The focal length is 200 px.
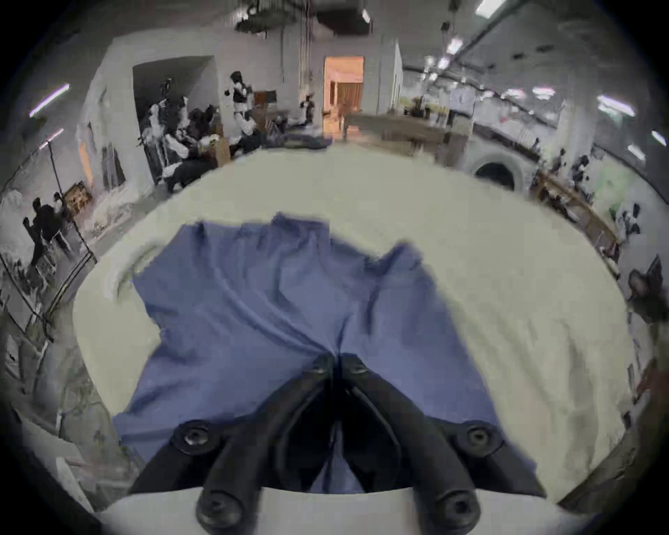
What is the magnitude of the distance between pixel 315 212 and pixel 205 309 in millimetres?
237

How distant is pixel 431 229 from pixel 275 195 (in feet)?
1.05

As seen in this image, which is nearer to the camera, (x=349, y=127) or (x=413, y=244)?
(x=413, y=244)

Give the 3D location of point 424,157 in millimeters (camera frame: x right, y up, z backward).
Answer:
(730, 897, -1343)

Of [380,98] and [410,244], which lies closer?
[410,244]

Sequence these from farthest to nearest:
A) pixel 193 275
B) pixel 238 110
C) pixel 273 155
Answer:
pixel 238 110
pixel 273 155
pixel 193 275

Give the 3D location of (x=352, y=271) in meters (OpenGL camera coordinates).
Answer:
(0.022, -0.005, -0.246)

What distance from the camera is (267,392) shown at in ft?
0.49

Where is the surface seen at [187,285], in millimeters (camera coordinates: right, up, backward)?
(-197, -23, -217)

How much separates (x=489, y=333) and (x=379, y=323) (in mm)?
149

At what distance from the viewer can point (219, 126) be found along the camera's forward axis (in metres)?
3.06

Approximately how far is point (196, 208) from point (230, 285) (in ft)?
0.91

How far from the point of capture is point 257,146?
107.69 inches

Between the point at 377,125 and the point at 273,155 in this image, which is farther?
the point at 377,125

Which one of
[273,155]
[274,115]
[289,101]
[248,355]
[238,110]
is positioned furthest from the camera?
[289,101]

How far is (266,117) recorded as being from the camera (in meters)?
3.24

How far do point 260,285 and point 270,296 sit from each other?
2.2cm

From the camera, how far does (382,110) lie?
4.36 metres

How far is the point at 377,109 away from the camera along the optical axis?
171.56 inches

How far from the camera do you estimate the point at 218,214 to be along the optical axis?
0.34 m

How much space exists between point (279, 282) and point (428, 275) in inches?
7.44

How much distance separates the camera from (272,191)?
1.326ft

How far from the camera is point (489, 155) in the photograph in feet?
2.89
